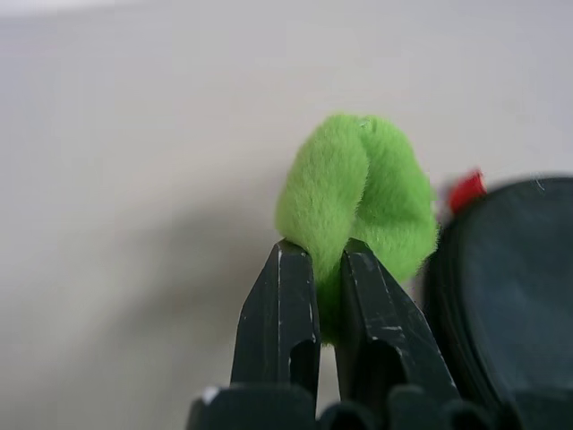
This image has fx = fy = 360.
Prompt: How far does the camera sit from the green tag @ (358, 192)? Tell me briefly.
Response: About 8.7 cm from the camera.

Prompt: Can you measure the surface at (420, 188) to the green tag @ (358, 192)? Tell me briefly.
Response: Roughly 2.4 cm.

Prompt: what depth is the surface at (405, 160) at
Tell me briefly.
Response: Approximately 9.6 cm.

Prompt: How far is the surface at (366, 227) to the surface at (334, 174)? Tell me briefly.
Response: Close to 2.3 cm.

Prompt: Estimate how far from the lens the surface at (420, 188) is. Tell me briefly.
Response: It's 10.0 cm away.

